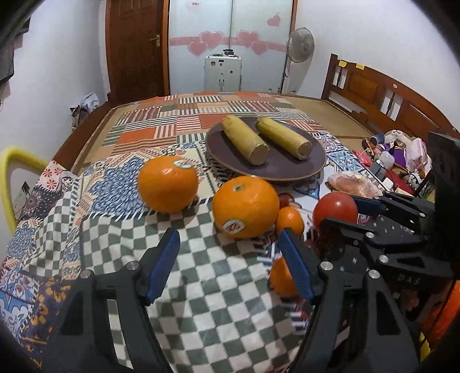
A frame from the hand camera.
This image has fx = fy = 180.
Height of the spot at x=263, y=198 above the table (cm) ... 4.9
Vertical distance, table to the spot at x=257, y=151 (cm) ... 3.4
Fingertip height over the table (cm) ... 4.3
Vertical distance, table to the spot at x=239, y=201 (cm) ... 4.9
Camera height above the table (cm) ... 15.7
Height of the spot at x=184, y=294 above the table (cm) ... 0.0
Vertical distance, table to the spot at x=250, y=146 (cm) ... 3.9
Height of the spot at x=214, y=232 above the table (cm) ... 0.0
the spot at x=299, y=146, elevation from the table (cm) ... 4.0
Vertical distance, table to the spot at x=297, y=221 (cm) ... 2.9
